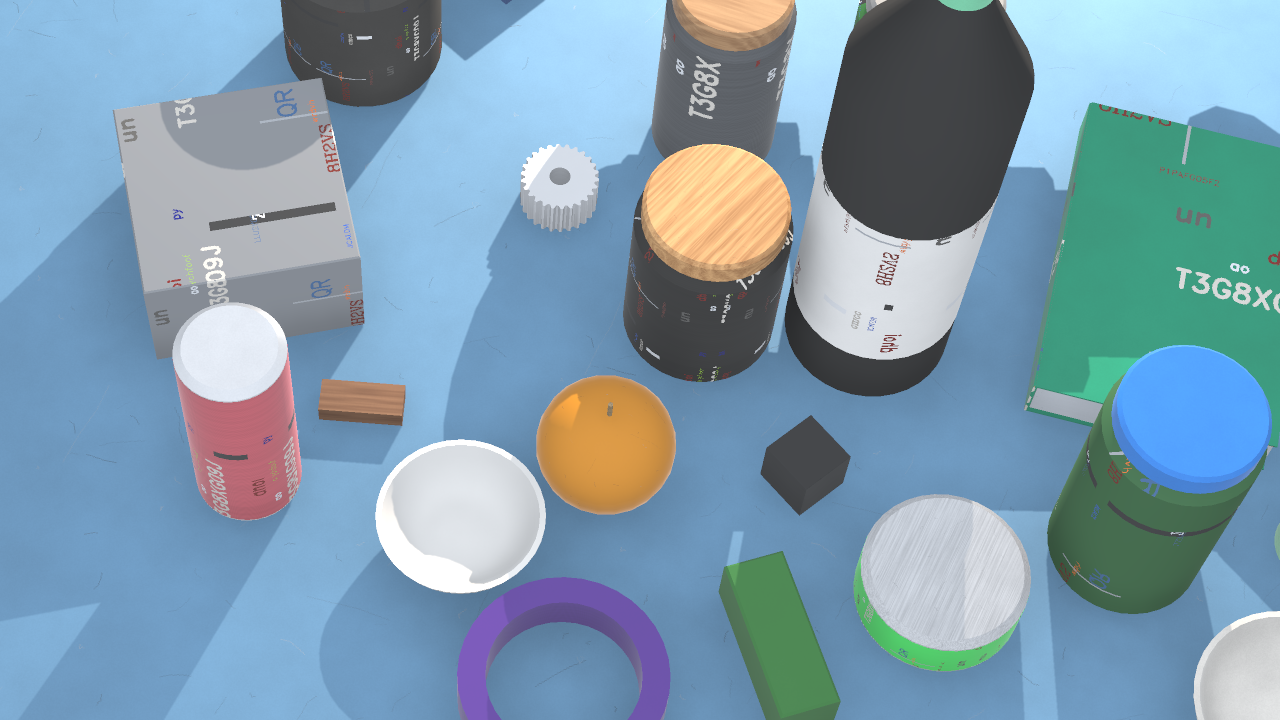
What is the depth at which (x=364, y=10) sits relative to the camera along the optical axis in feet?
4.304

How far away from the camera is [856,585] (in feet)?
4.111

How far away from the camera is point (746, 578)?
4.039ft

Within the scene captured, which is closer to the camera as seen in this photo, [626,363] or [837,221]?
[837,221]

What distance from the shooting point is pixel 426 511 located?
1.269m

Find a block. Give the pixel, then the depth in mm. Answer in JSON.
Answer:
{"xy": [362, 402], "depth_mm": 1290}

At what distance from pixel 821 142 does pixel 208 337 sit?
0.401 meters

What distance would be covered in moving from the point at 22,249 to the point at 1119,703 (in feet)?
2.029

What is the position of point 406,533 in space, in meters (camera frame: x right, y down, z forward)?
(-0.117, 0.087, 1.259)

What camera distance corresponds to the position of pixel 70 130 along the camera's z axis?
1.373m

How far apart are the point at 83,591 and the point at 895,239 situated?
0.435 m

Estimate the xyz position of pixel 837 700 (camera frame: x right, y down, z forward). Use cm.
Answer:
(9.5, 16.4, 120.3)

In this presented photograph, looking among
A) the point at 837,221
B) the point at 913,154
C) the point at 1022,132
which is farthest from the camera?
the point at 1022,132

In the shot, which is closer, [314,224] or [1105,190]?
[314,224]

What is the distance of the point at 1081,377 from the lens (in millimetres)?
1307

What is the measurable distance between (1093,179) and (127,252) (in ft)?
1.719

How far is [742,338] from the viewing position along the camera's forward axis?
128.4 cm

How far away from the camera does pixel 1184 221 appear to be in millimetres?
1359
